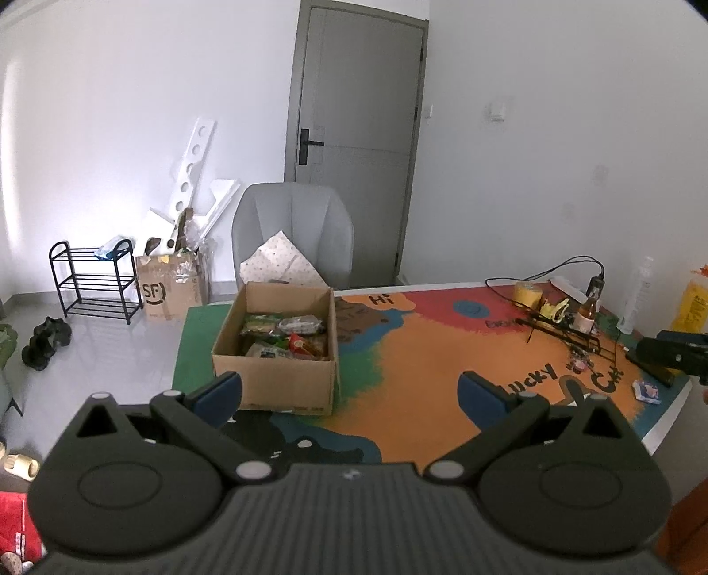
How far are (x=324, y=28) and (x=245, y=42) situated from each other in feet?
1.613

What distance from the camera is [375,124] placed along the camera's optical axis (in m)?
1.940

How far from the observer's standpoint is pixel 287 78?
5.436ft

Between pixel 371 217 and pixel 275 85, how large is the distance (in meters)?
1.104

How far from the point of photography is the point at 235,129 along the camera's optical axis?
1.713 metres

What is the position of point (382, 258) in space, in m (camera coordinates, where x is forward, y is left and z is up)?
(2.418, -0.240, 0.273)

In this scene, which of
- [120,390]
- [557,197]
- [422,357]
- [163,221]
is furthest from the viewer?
[163,221]

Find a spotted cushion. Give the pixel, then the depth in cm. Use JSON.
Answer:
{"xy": [283, 262], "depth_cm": 121.0}

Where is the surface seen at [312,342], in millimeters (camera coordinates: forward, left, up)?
(519, 61, -73)

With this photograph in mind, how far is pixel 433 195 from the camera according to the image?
1.939 meters

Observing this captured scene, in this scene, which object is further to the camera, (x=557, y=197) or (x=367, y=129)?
(x=367, y=129)

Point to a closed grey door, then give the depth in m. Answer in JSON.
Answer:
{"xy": [359, 145], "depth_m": 1.981}

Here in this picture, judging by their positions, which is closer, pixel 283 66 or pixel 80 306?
pixel 283 66

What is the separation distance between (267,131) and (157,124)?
700 mm

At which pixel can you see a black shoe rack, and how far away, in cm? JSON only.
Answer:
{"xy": [93, 283], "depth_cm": 180.0}

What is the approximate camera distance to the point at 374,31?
1.624 meters

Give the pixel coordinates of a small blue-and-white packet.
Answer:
[647, 392]

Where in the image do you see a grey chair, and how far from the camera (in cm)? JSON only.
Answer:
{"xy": [294, 230], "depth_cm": 127.1}

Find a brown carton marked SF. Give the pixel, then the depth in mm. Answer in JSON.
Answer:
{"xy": [170, 287], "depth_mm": 1724}

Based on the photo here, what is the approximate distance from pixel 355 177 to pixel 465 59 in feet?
3.449

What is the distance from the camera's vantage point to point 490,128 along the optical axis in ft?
4.462

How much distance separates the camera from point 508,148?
126.2 centimetres

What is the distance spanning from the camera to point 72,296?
1.777 m
